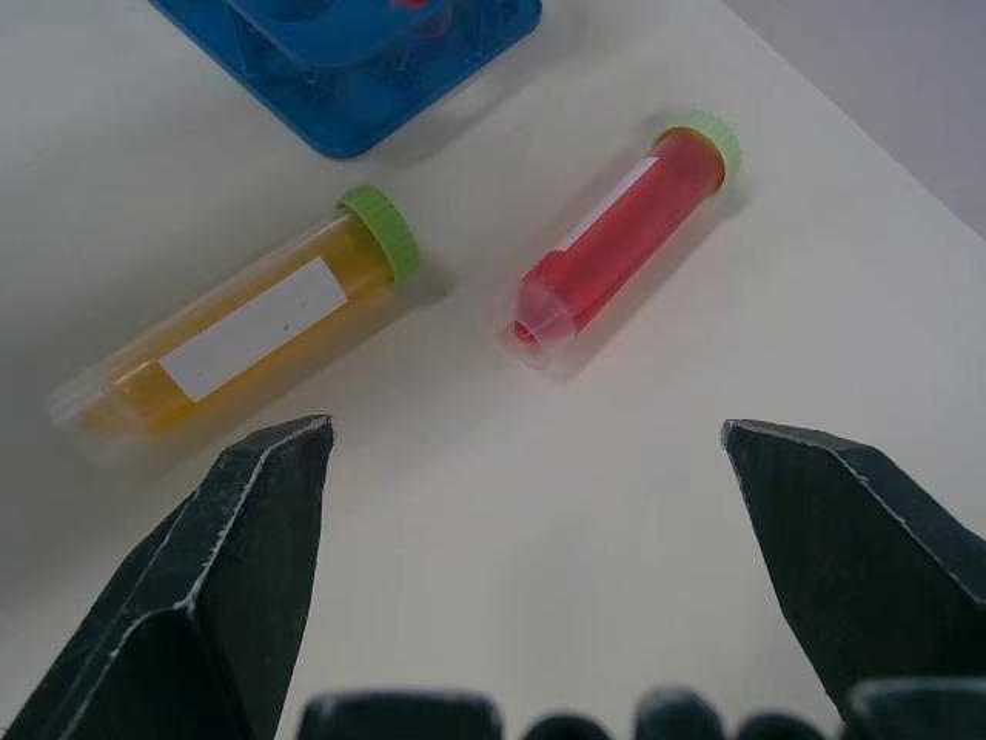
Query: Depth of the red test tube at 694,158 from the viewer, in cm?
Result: 23.1 centimeters
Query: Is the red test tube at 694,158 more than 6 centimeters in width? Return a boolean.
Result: False
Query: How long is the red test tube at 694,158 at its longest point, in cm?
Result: 12.4 centimeters
